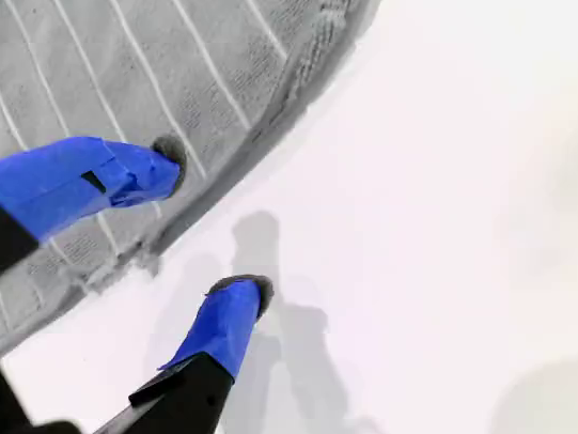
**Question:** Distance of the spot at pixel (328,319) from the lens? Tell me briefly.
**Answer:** It's 168 mm away.

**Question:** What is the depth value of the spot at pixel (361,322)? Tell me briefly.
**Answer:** About 163 mm from the camera.

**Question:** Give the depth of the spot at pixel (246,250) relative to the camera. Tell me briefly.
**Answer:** 183 mm.

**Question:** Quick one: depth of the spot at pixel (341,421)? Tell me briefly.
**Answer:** Close to 164 mm.

